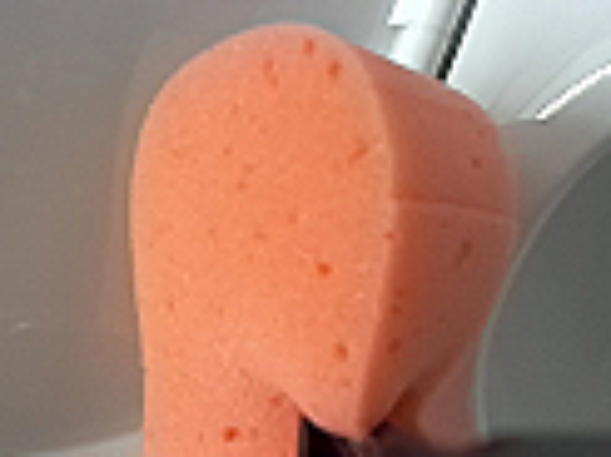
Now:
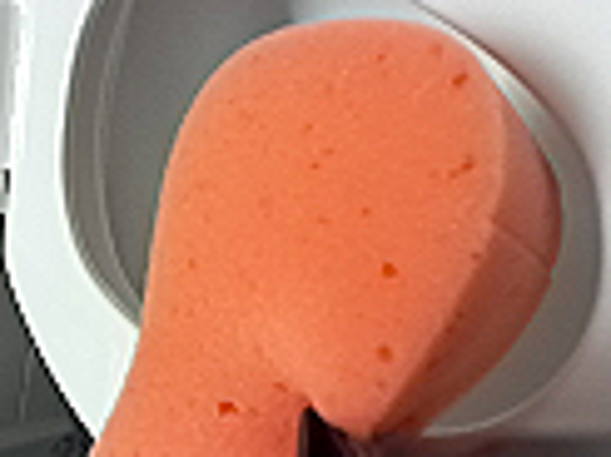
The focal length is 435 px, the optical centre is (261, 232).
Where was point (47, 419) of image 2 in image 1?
out of view
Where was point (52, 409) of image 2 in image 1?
out of view
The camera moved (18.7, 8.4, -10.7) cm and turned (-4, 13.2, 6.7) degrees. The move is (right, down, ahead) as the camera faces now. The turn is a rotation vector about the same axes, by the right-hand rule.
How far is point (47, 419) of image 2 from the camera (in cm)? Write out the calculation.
Match in image 1: out of view, so can't triangulate
Depth ≈ 90.7 cm
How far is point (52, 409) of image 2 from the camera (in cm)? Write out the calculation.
Match in image 1: out of view, so can't triangulate
Depth ≈ 90.3 cm
